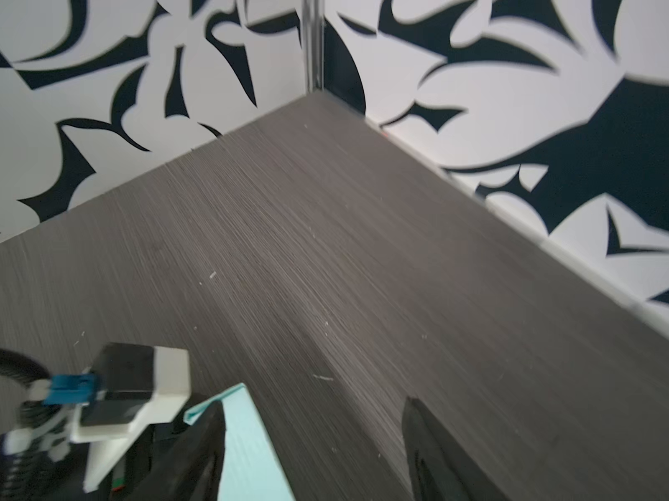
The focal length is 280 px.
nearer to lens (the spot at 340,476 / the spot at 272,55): the spot at 340,476
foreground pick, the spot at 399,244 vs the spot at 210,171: the spot at 399,244
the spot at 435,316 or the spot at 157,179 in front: the spot at 435,316
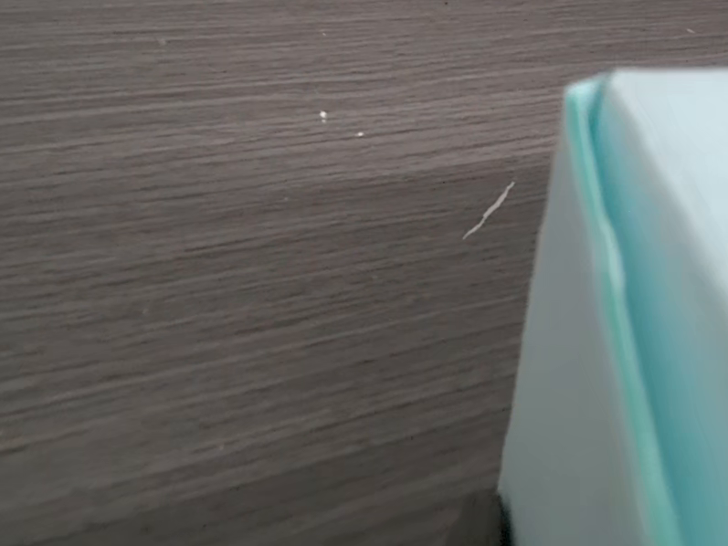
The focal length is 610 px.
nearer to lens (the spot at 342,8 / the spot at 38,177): the spot at 38,177
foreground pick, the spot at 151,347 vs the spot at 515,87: the spot at 151,347
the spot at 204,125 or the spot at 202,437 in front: the spot at 202,437
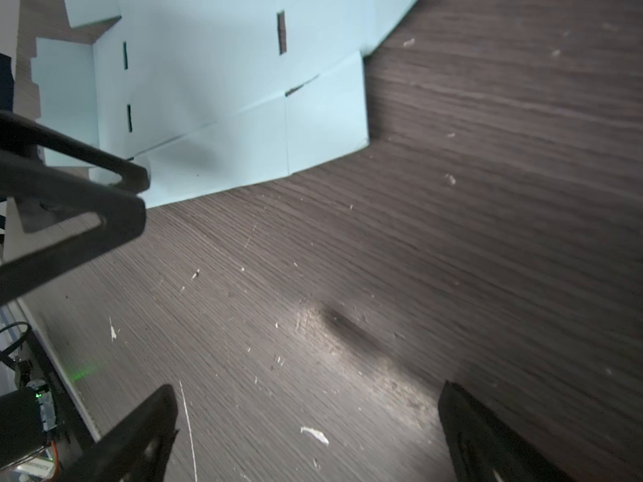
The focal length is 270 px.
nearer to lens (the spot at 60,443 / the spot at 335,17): the spot at 335,17
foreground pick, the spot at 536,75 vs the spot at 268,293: the spot at 536,75
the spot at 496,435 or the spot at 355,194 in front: the spot at 496,435
